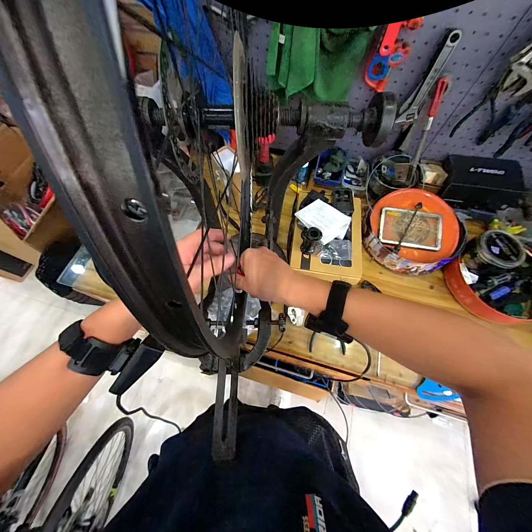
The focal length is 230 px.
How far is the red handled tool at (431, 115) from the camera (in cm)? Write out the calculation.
Opposite edges: (446, 76), (408, 177)
Real size parallel to the image plane ≈ 32.6 cm
Apparent size = sqrt((446 - 408)^2 + (177 - 76)^2) = 108 px
Depth = focal length * real size / apparent size = 230 * 32.6 / 108 = 69.4 cm
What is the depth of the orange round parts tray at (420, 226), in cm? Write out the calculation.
Opposite edges: (363, 231), (465, 231)
Real size parallel to the image plane ≈ 33.0 cm
Apparent size = 465 - 363 = 102 px
Depth = focal length * real size / apparent size = 230 * 33.0 / 102 = 74.4 cm
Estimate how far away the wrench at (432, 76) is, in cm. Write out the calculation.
Opposite edges: (455, 29), (402, 124)
Real size parallel to the image plane ≈ 29.2 cm
Apparent size = sqrt((455 - 402)^2 + (124 - 29)^2) = 109 px
Depth = focal length * real size / apparent size = 230 * 29.2 / 109 = 61.6 cm
